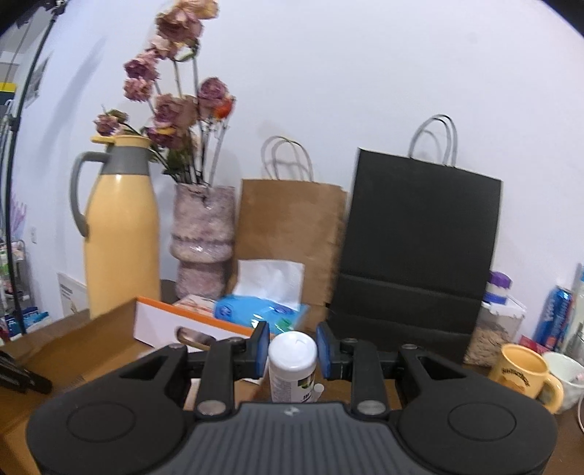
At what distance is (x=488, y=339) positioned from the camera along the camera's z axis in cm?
37.8

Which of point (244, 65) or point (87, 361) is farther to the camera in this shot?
point (244, 65)

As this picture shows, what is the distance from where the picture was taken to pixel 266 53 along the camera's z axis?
0.49 m

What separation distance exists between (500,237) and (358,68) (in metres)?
0.46

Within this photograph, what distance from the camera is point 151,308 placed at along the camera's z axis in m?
0.35

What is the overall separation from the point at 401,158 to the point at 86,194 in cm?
100.9

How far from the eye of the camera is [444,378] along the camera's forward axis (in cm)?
7.3

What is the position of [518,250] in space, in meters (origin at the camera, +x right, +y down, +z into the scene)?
(0.480, -0.027, 0.427)

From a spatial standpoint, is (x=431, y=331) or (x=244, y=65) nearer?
(x=431, y=331)

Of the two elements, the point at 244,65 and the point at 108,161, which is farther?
the point at 244,65

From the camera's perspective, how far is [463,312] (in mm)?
378

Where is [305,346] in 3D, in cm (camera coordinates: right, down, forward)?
(0.6, 3.7, 11.9)

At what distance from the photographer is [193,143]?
0.48 m

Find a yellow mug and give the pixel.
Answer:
(526,376)

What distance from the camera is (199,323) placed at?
337 mm

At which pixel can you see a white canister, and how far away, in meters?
(292, 365), 0.113 meters

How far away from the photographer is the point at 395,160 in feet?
1.27

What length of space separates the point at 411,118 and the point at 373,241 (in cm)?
27.7

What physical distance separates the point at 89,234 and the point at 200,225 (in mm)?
211
